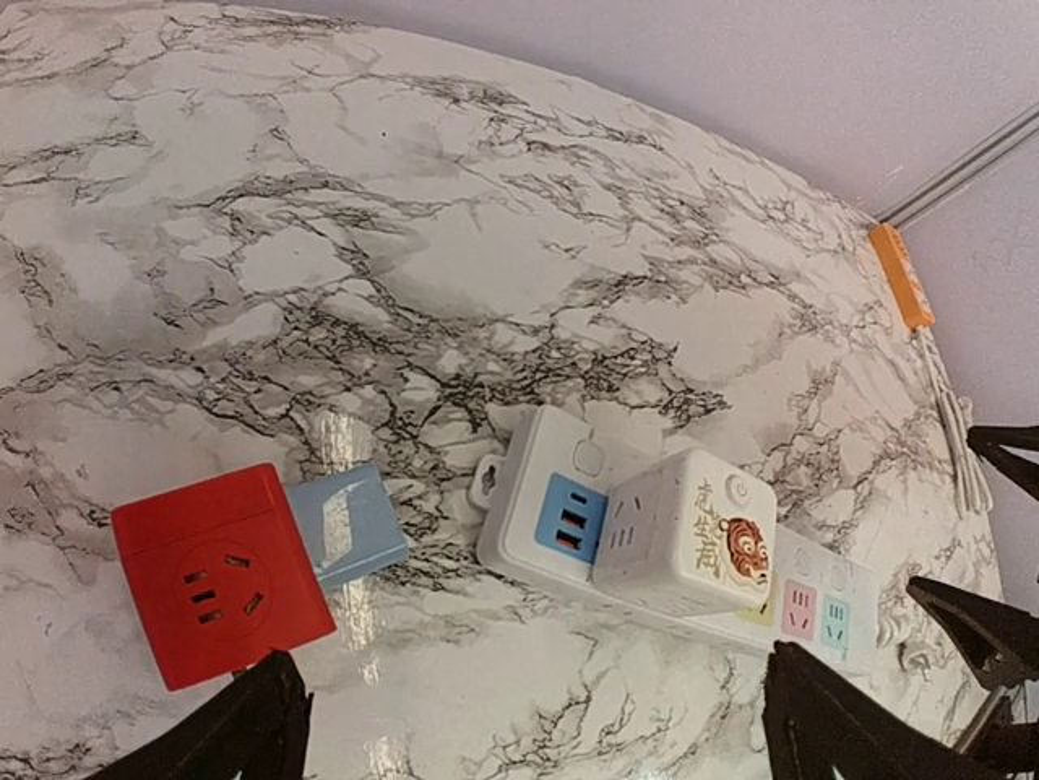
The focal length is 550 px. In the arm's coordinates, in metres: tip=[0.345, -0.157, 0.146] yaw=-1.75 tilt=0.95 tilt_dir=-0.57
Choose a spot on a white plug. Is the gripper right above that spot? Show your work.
White plug: at (687, 537)
Spot straight below the gripper: (379, 652)
Error right in the image ~ 0.091 m
Error up in the image ~ 0.042 m
Image right, in the arm's axes = (cos(yaw), sin(yaw)) = (cos(-1.75), sin(-1.75)) = (-0.178, -0.984)
Image up, in the arm's axes = (-sin(yaw), cos(yaw)) = (0.984, -0.178)
Move = error right * image right + error up * image up = 0.091 * (-0.178, -0.984) + 0.042 * (0.984, -0.178) = (0.025, -0.097) m
Target = tip + move = (0.345, -0.157) + (0.025, -0.097) = (0.370, -0.254) m
Distance to move = sqrt(0.025**2 + (-0.097)**2) = 0.100 m
Lined up (within 0.02 m)? 0.100 >= 0.02, so no
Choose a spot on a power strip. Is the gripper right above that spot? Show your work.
Power strip: at (560, 467)
Spot straight below the gripper: (379, 652)
Error right in the image ~ 0.072 m
Error up in the image ~ 0.083 m
Image right, in the arm's axes = (cos(yaw), sin(yaw)) = (cos(-1.75), sin(-1.75)) = (-0.178, -0.984)
Image up, in the arm's axes = (-sin(yaw), cos(yaw)) = (0.984, -0.178)
Move = error right * image right + error up * image up = 0.072 * (-0.178, -0.984) + 0.083 * (0.984, -0.178) = (0.069, -0.086) m
Target = tip + move = (0.345, -0.157) + (0.069, -0.086) = (0.414, -0.243) m
Distance to move = sqrt(0.069**2 + (-0.086)**2) = 0.110 m
Lined up (within 0.02 m)? 0.110 >= 0.02, so no
